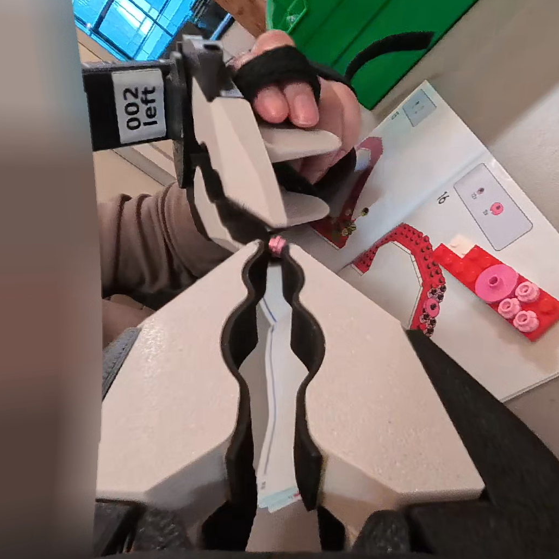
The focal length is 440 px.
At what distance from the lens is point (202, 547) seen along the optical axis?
220 millimetres

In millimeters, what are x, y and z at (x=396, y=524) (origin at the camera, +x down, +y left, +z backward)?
(33, -16, -59)

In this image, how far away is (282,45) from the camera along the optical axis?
0.204 m

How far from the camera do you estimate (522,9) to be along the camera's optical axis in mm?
272

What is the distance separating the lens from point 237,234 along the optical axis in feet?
0.571

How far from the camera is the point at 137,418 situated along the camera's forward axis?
0.075m

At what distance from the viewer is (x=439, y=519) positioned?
2.39 inches

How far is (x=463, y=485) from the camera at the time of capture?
6.5 centimetres

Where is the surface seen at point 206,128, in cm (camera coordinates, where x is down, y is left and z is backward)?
(-6.3, 3.1, -18.3)

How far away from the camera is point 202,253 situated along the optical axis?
1.391 feet

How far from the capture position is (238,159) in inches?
6.33
